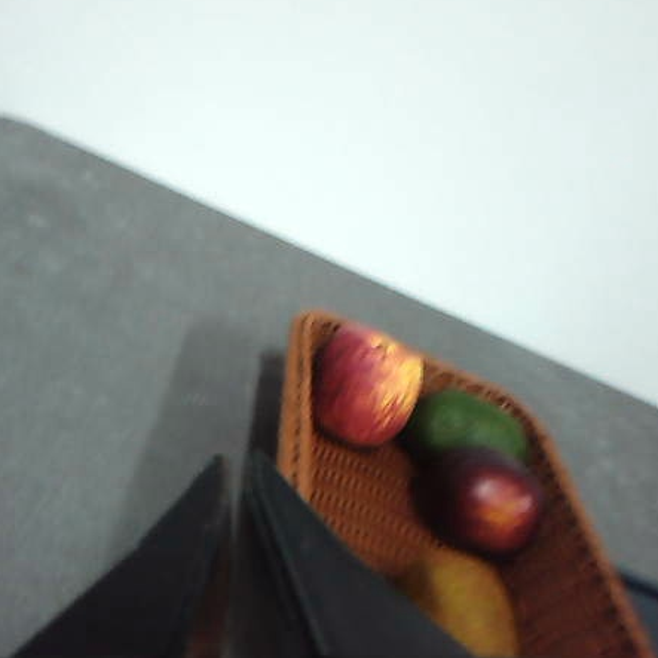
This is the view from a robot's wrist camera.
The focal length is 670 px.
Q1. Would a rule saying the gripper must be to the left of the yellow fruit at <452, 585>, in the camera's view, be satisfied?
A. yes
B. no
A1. A. yes

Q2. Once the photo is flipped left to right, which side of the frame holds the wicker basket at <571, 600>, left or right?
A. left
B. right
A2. A. left

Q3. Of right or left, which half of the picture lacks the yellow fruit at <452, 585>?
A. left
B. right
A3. A. left

